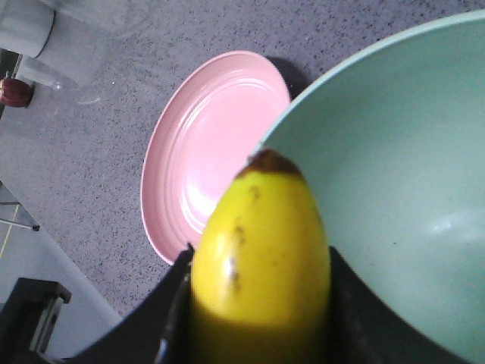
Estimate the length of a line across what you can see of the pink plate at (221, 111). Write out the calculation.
True span ≈ 19.6 cm
Edge pixels: (146, 230), (259, 55)
Apparent span = √((259 − 146)² + (230 − 55)²) = 208 px
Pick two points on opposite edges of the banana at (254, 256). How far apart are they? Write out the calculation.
True span ≈ 3.4 cm
Edge pixels: (194, 256), (329, 256)
Apparent span = 329 − 194 = 135 px
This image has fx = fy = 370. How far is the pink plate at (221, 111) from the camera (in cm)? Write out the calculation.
Distance from the camera = focal length × true span ÷ apparent span = 370 × 19.6 ÷ 208 = 34.9 cm
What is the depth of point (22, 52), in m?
1.000
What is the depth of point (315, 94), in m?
0.170
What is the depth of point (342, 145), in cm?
18.9
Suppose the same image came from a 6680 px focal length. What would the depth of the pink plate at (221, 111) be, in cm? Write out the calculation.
Distance from the camera = focal length × true span ÷ apparent span = 6680 × 19.6 ÷ 208 = 629.5 cm
